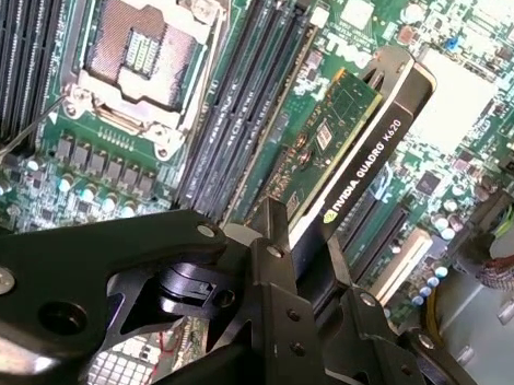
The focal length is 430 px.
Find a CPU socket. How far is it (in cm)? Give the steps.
Pixel: (149, 44)
Endpoints: (77, 43), (207, 82)
Span in the image = sqrt((207 - 77)**2 + (82 - 43)**2) = 136 px
Physical span ~ 7.1 cm
Depth = focal length * physical span / span in the image = 430 * 7.1 / 136 = 22.4 cm
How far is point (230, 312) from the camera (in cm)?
11.5
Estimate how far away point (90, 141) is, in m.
0.257
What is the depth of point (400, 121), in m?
0.123
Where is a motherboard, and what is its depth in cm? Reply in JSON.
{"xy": [112, 104], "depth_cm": 24.1}
